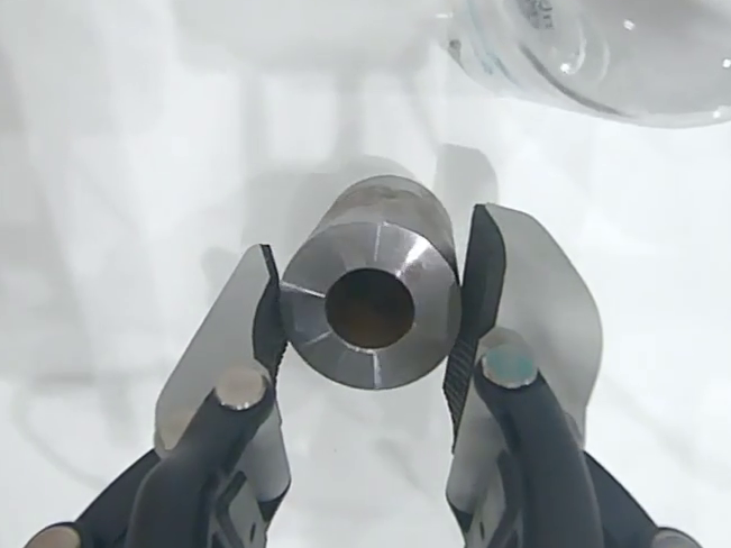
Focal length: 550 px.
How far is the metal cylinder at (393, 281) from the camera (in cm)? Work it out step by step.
Physical size ≈ 3.1 cm
Edges: (282, 288), (457, 278)
Size in pixels = √((457 − 282)² + (288 − 278)²) = 175 px
Distance from the camera = focal length × physical size ÷ size in pixels = 550 × 3.1 ÷ 175 = 9.7 cm
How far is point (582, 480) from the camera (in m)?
0.068
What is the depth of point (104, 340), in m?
0.178
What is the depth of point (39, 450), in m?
0.194
